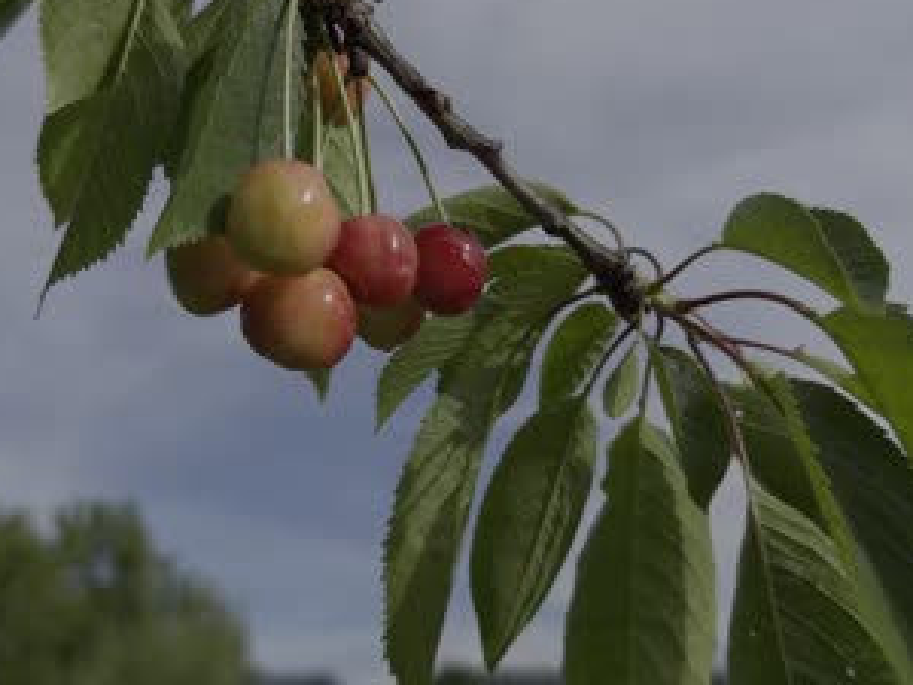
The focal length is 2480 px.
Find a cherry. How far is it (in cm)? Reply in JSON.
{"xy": [284, 217], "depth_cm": 45.6}
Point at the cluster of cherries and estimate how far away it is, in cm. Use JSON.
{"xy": [324, 257], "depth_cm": 47.4}
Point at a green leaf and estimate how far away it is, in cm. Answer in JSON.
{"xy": [232, 98], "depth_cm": 46.4}
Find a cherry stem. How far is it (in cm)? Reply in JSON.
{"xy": [287, 65], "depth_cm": 46.3}
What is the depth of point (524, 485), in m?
0.537
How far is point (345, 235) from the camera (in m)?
0.482
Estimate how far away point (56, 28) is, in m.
0.473
